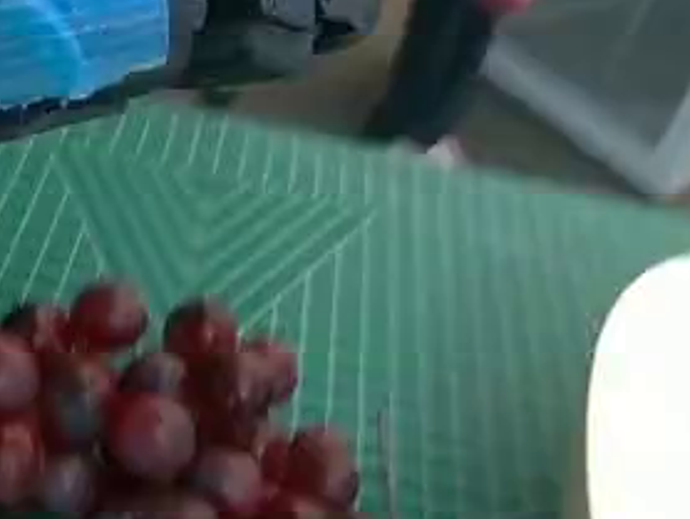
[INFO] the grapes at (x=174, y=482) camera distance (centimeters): 19.8
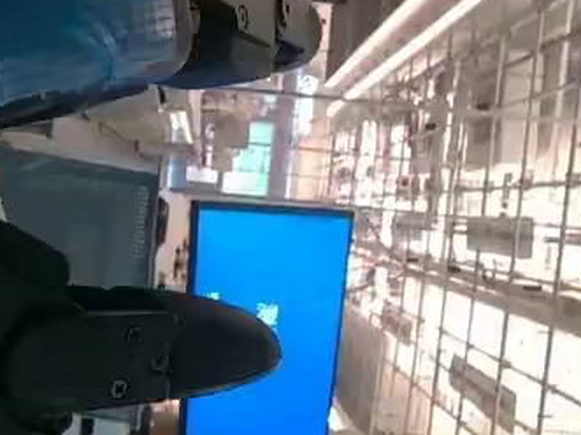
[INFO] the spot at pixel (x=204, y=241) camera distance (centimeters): 142.5
